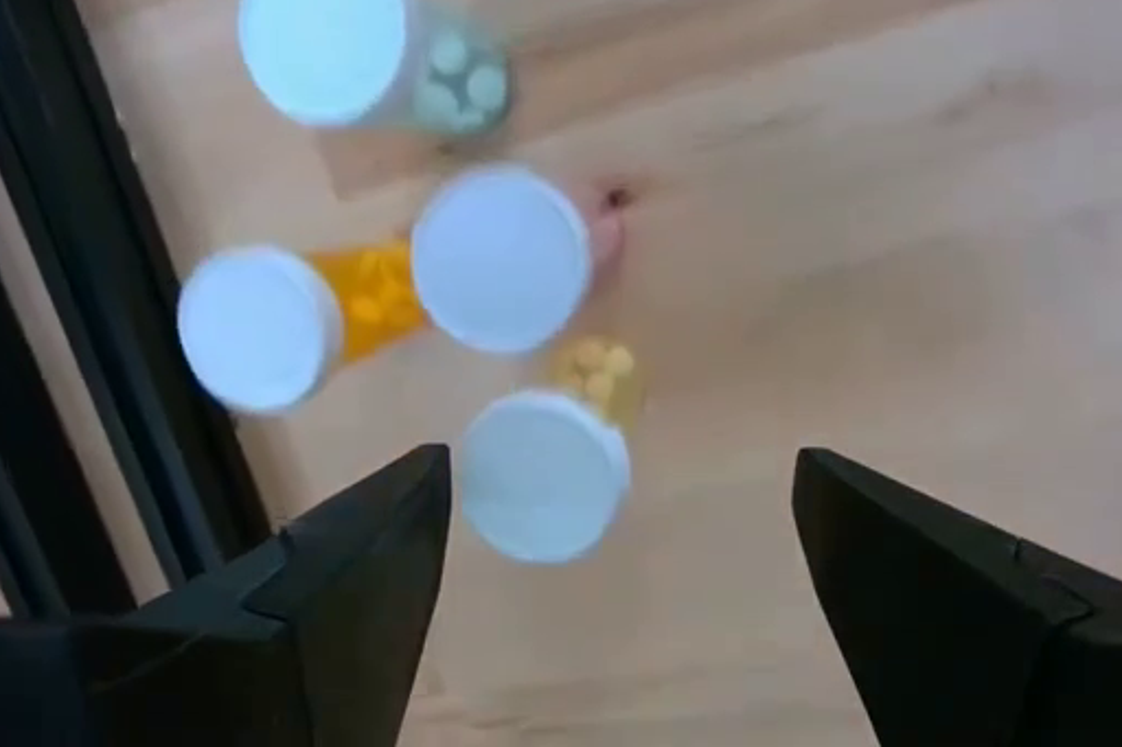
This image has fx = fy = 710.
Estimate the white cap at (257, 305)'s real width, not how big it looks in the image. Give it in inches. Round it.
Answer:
My estimate is 1 in.
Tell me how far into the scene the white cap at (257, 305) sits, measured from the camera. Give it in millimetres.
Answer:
Maybe 108 mm.
